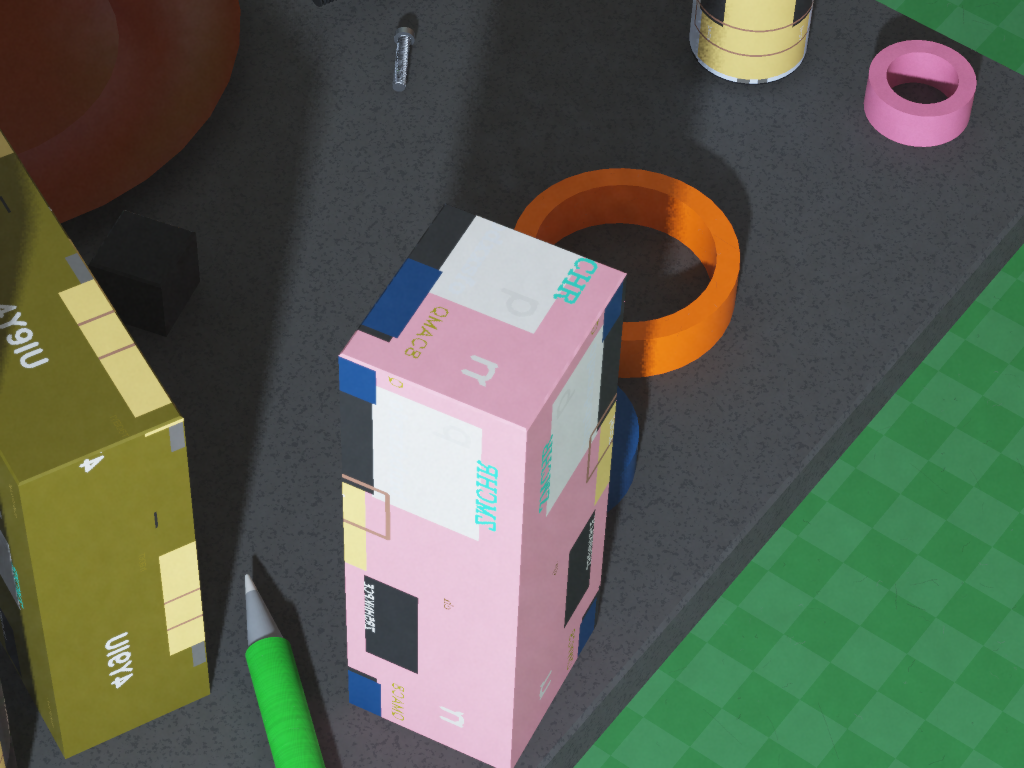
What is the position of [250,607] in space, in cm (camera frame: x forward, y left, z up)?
(112.2, 9.9, -8.5)

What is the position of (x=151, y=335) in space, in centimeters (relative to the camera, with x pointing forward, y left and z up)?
(122.1, 14.9, 2.0)

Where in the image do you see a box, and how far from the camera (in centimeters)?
(477,481), 96.5 centimeters

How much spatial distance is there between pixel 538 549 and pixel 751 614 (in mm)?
1280

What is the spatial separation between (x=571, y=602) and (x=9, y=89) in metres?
0.390

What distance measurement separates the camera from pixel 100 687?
1.069 m

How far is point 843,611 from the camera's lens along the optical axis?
2.270m

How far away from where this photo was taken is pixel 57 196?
125.1cm

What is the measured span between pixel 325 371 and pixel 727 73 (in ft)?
0.789

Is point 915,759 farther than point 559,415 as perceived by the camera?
Yes

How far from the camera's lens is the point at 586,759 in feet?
7.155

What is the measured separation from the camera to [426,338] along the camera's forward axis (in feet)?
3.134

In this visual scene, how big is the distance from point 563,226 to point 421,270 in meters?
0.288

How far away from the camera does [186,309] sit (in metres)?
1.230

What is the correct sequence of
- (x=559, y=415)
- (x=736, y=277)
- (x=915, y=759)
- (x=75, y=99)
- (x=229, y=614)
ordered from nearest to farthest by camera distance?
(x=559, y=415)
(x=229, y=614)
(x=736, y=277)
(x=75, y=99)
(x=915, y=759)

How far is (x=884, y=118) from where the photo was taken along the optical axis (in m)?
1.297

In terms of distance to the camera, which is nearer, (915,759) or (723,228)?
(723,228)

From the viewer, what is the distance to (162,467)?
99.4 centimetres
